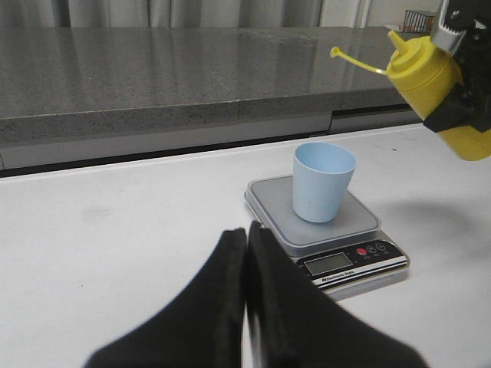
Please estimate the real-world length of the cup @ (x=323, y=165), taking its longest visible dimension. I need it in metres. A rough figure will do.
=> 0.10 m
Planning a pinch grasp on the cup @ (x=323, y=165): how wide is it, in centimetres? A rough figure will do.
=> 6 cm
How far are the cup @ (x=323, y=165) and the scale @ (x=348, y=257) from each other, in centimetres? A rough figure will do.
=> 12 cm
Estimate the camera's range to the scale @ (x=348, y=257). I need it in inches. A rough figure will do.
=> 18 in
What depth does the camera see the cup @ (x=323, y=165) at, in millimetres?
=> 493 mm
